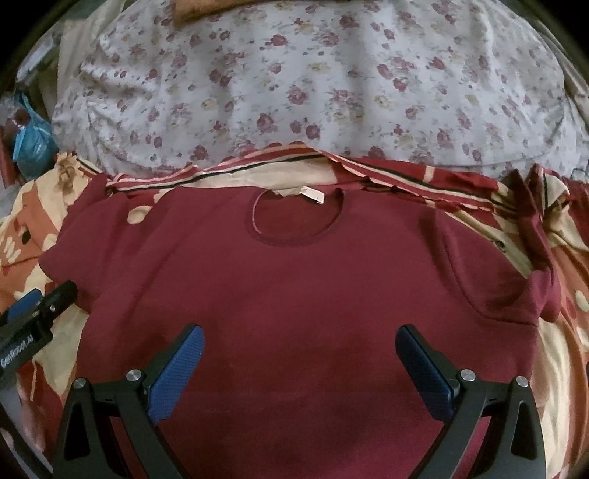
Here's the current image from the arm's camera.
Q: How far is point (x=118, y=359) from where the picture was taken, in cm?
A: 12.0 centimetres
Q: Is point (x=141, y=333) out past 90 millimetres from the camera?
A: yes
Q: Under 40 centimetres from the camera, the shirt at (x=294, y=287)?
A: yes
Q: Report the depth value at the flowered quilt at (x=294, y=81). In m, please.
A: 0.243 metres
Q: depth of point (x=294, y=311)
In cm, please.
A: 15.4 centimetres
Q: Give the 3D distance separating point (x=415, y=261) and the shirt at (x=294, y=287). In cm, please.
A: 10.7 centimetres
